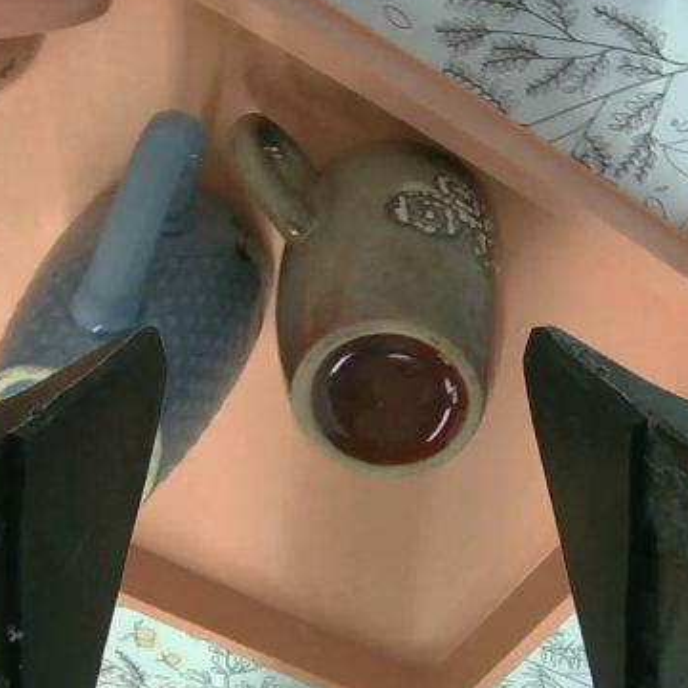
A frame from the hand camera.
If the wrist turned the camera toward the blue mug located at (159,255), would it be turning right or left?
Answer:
left
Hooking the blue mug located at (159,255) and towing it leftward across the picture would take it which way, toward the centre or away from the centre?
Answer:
away from the centre
